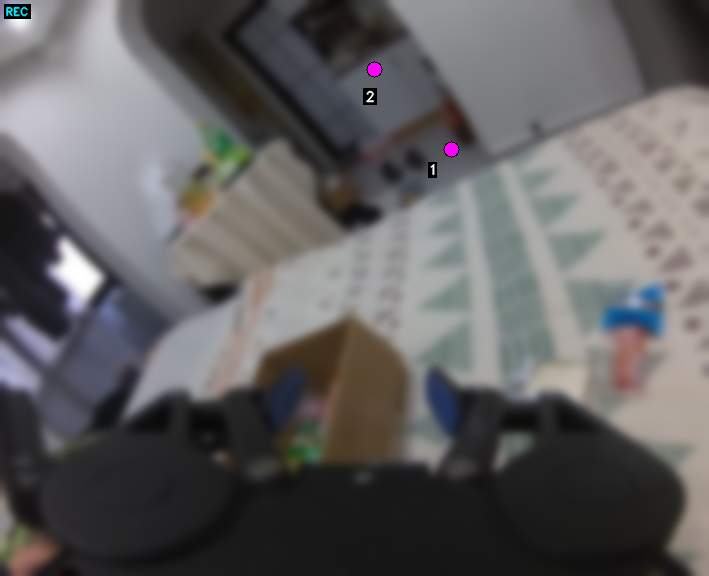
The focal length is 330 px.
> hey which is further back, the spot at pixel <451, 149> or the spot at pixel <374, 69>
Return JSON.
{"answer": "spot at pixel <374, 69>"}
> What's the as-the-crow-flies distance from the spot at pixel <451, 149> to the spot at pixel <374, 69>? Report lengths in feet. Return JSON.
{"answer_ft": 3.3}
